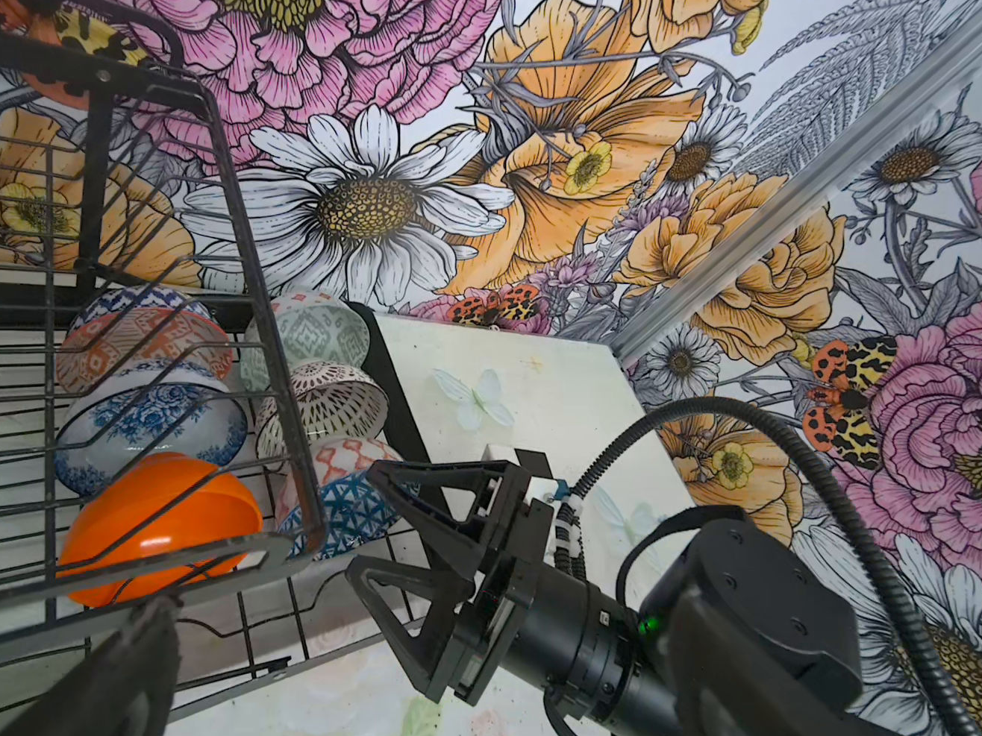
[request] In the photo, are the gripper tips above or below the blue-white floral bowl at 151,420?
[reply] The gripper tips appear below the blue-white floral bowl at 151,420 in the photo.
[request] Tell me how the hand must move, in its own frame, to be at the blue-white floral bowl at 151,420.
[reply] The hand-frame displacement from the fingertips to the blue-white floral bowl at 151,420 is 8.1 in left, 4.9 in down and 9.7 in forward.
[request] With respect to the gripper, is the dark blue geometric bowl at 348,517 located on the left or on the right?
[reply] Easy: left.
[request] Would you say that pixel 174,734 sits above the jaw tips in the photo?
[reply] No.
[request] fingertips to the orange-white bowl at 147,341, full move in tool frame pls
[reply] Using the gripper's own axes, the move from the fingertips to the orange-white bowl at 147,341 is 7.3 in left, 2.3 in down and 9.3 in forward.
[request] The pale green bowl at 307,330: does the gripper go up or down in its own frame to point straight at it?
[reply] In the tool frame, the vertical direction toward the pale green bowl at 307,330 is down.
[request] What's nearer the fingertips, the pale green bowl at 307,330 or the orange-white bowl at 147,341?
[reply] Closest is the orange-white bowl.
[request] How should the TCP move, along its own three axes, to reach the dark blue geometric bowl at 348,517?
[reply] Move 2.6 in left, 8.3 in down and 9.6 in forward.
